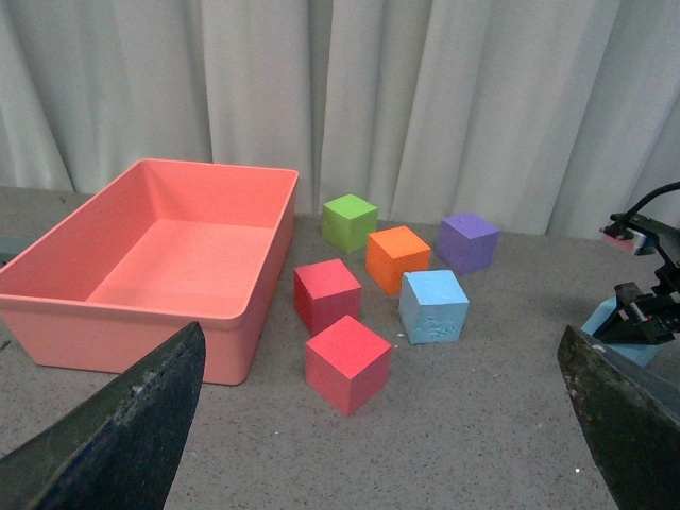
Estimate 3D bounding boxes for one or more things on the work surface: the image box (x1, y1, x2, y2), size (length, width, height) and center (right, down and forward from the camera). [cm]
- red cube: [306, 316, 391, 418]; [6.1, 5.9, 5.9]; [0.7, 11.2, 41.0] cm

